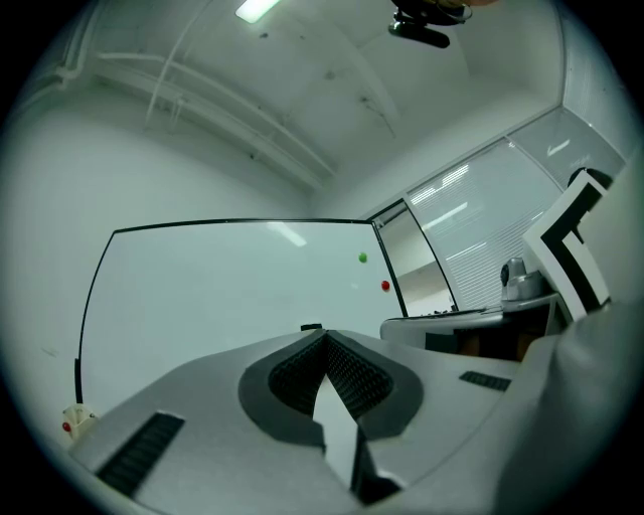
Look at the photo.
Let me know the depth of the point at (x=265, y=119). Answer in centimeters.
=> 138.8 centimeters.
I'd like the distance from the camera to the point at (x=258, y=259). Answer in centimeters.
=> 43.0 centimeters.
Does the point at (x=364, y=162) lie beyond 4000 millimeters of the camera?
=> Nope.
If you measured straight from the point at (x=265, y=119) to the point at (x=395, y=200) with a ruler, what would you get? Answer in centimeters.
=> 180.3 centimeters.
